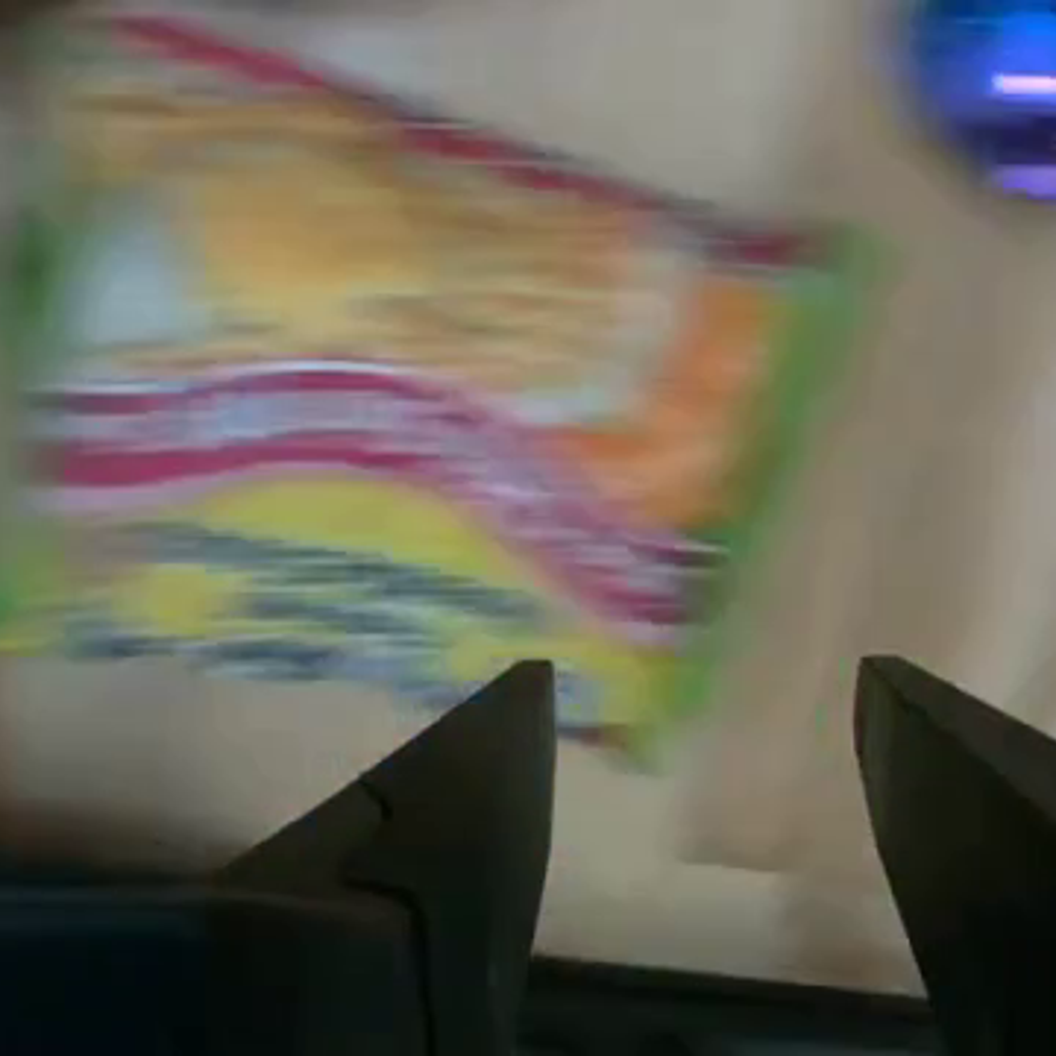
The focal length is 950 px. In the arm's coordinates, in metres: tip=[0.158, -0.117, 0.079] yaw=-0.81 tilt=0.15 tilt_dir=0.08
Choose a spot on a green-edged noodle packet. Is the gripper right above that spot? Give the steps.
Green-edged noodle packet: at (394, 441)
Going straight down, the gripper lands at: (661, 570)
Gap right in the picture ≈ -0.042 m
Gap up in the picture ≈ 0.025 m
Picture right, in the arm's axes = (cos(yaw), sin(yaw)) = (cos(-0.81), sin(-0.81)) = (0.689, -0.724)
Picture up, in the arm's axes = (-sin(yaw), cos(yaw)) = (0.724, 0.689)
Move = gap right × picture right + gap up × picture up = -0.042 × (0.689, -0.724) + 0.025 × (0.724, 0.689) = (-0.011, 0.048) m
New position = tip + move = (0.158, -0.117) + (-0.011, 0.048) = (0.147, -0.069) m
Distance to move = √((-0.011)² + 0.048²) = 0.049 m
Lined up (within 0.02 m)? 0.049 ≥ 0.02, so no
